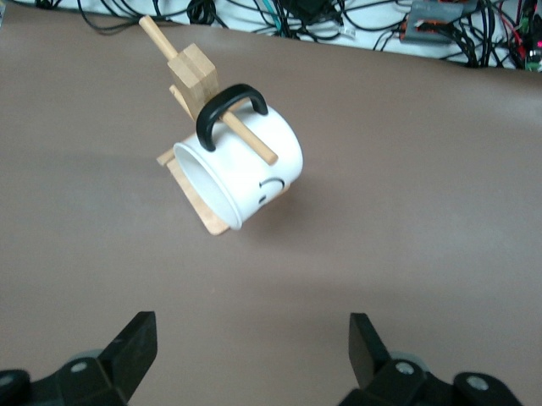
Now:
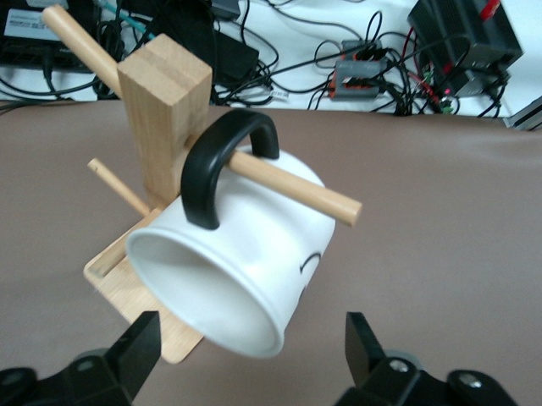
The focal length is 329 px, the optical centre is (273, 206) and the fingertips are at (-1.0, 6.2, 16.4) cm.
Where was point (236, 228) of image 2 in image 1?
[224, 154]
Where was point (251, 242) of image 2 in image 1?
[230, 162]
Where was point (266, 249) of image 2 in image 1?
[239, 168]
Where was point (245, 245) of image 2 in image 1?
[226, 163]
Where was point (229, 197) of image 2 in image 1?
[227, 134]
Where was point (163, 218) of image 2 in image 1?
[189, 141]
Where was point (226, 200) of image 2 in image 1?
[224, 135]
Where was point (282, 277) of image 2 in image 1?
[245, 186]
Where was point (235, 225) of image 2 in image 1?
[224, 151]
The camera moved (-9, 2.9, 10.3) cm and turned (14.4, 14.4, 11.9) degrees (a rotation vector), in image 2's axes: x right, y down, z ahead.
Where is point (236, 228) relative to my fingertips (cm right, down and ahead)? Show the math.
Match in image 1: (224, 154)
Lens distortion: small
With the camera's turn undone = (224, 154) rotated by (-14.4, -14.4, -11.9) degrees = (133, 257)
Shift in x = 133 - 236 = -103 px
Pixels from centre = 133 - 273 = -140 px
Depth = (focal length * move right - pixels from centre * move ahead) / shift = (329 * (-9) - (-140) * 10.3) / (-103) = (-2961 - (-1442)) / (-103) = -1519 / (-103) = 14.7 cm
Right of the camera = (x - centre x) * depth / focal length = (236 - 273) * 14.7 / 329 = -1.7 cm
Down from the camera = (y - centre y) * depth / focal length = (228 - 206) * 14.7 / 329 = 1.0 cm
From the fingertips = (right, down, depth) - fingertips = (-1.7, 1.0, 14.7) - (-1.0, 6.2, 16.4) = (-0.7, -5.2, -1.7) cm
Between the fingers? no
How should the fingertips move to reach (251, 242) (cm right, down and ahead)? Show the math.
Match in image 1: (230, 162)
Lens distortion: small
With the camera's turn undone = (230, 162) rotated by (-14.4, -14.4, -11.9) degrees = (141, 264)
Shift in x = 141 - 251 = -110 px
Pixels from centre = 141 - 273 = -132 px
Depth = (focal length * move right - pixels from centre * move ahead) / shift = (329 * (-9) - (-132) * 10.3) / (-110) = (-2961 - (-1359.6)) / (-110) = -1601.4 / (-110) = 14.6 cm
Right of the camera = (x - centre x) * depth / focal length = (251 - 273) * 14.6 / 329 = -1.0 cm
Down from the camera = (y - centre y) * depth / focal length = (242 - 206) * 14.6 / 329 = 1.6 cm
From the fingertips = (right, down, depth) - fingertips = (-1.0, 1.6, 14.6) - (-1.0, 6.2, 16.4) = (0.0, -4.6, -1.8) cm
Between the fingers? no
